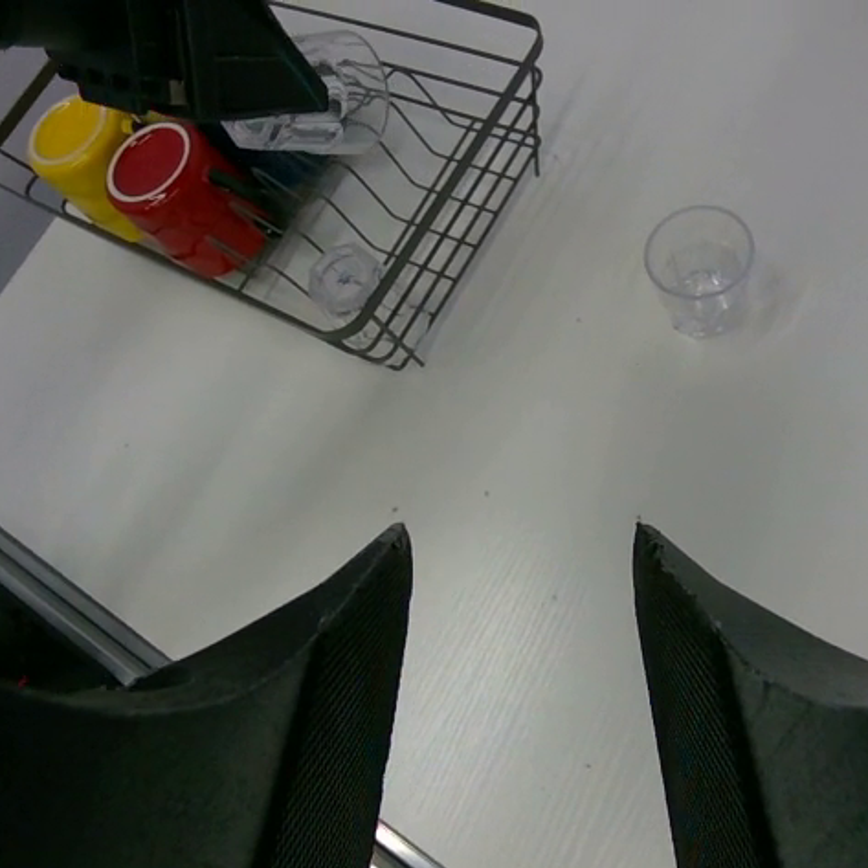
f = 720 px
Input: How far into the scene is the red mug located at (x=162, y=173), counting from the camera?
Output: 0.502 m
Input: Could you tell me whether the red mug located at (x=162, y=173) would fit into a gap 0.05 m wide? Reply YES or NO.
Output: NO
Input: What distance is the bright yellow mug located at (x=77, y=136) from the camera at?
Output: 0.542 m
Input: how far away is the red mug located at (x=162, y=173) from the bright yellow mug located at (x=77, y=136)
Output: 0.104 m
